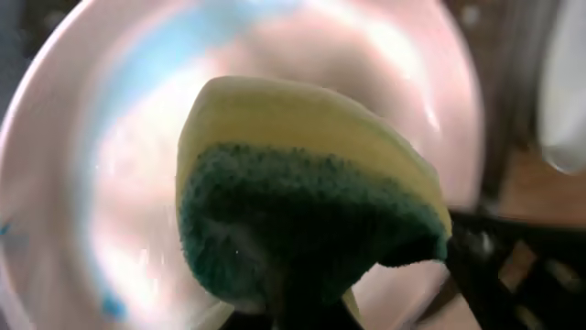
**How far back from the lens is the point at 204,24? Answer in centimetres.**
10.0 centimetres

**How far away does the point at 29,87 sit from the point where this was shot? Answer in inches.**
3.3 inches

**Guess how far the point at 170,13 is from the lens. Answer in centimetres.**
9.4 centimetres

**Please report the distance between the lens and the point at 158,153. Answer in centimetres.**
10.3 centimetres

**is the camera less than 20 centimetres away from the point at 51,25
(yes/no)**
yes

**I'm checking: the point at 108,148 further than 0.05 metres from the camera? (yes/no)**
yes

